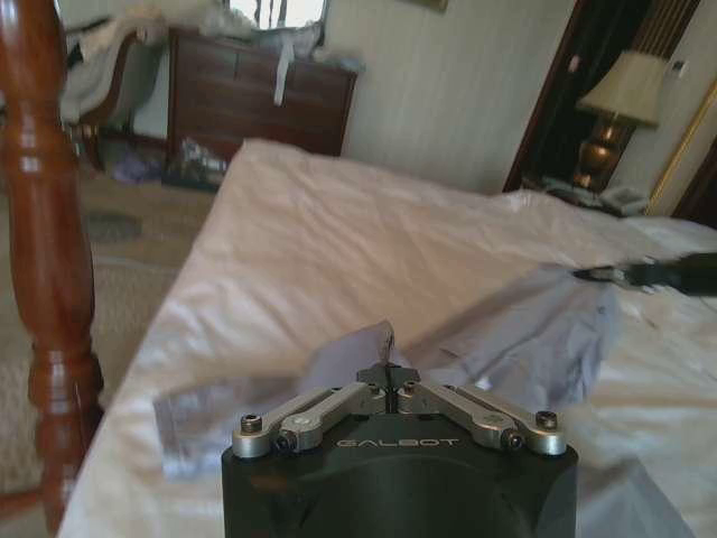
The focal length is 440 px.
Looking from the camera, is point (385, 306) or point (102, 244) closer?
point (385, 306)

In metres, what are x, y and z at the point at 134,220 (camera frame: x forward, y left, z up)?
(2.252, 1.155, 0.280)

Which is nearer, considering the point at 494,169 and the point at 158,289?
the point at 158,289

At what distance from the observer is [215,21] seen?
2.687 meters

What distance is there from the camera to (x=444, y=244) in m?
1.187

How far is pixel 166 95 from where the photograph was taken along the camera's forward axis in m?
3.208

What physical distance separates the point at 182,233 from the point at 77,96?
112.8cm

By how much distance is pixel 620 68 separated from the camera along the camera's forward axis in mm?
2333

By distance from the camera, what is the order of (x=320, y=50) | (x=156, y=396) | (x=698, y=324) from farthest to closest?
1. (x=320, y=50)
2. (x=698, y=324)
3. (x=156, y=396)

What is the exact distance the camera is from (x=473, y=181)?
3914 millimetres

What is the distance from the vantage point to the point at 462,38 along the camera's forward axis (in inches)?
131.60

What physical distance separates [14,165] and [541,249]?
1.282m

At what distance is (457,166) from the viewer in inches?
150.78

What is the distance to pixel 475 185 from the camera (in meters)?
3.938

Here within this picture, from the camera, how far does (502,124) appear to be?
146.10 inches

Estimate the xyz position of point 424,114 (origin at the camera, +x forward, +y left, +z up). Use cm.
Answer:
(358.1, -51.6, 129.9)

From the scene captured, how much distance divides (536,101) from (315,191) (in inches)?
119.66

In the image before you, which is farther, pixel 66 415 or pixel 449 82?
pixel 449 82

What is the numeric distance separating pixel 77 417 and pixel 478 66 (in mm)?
3605

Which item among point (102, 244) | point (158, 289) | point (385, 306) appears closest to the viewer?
point (385, 306)

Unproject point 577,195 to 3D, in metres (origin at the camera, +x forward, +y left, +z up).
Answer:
(2.377, -1.174, 0.428)

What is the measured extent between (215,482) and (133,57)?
2.788 meters

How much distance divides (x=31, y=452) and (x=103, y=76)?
2212 mm
